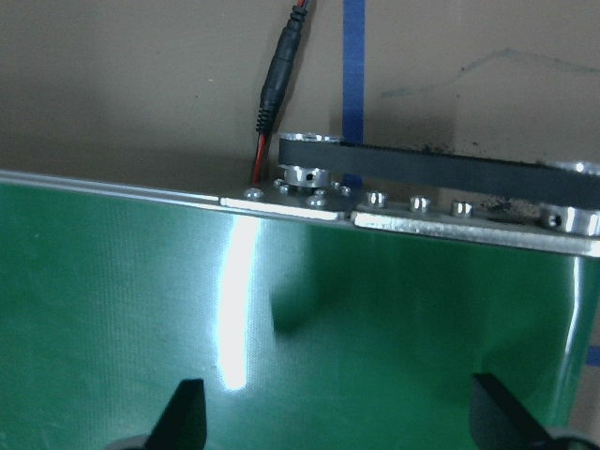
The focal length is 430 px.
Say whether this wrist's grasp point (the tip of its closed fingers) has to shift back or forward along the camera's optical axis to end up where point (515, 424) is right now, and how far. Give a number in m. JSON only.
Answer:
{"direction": "back", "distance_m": 0.046}

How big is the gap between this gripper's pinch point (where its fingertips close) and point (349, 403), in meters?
0.013

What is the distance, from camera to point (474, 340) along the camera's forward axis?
14.8 cm

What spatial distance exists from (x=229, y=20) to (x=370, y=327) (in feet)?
0.530

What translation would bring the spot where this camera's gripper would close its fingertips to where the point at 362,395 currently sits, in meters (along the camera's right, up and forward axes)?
(0.011, -0.006, 0.005)

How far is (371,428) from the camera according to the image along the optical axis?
16.5 centimetres

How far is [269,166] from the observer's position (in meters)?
0.222

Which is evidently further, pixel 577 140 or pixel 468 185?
pixel 577 140

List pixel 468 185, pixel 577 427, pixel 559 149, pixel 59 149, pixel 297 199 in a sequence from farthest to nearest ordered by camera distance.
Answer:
pixel 59 149 → pixel 577 427 → pixel 559 149 → pixel 297 199 → pixel 468 185

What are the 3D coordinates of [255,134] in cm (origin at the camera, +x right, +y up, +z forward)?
(-2.6, 4.5, 22.3)

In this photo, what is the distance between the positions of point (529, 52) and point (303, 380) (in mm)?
166

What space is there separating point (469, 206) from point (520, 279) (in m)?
0.029

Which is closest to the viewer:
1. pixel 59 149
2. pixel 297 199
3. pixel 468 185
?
pixel 468 185

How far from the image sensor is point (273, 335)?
6.69 inches

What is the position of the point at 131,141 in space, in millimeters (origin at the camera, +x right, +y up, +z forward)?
(-97, 45, 242)

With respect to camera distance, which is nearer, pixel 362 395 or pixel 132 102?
pixel 362 395

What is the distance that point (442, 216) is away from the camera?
0.482 feet

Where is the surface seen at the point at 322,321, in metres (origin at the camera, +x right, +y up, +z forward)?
(0.006, -0.037, 0.163)

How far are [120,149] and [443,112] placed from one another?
17.5 cm

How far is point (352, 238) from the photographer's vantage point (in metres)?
0.153

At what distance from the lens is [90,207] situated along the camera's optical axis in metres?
0.183

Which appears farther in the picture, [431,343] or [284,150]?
[284,150]

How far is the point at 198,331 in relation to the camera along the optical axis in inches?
7.06

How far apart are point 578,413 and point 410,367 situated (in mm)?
118

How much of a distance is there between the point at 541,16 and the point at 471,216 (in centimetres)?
10.0

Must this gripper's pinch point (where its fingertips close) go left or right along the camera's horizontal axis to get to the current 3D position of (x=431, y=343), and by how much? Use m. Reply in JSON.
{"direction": "right", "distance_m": 0.034}

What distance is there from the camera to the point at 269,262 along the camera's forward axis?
164mm
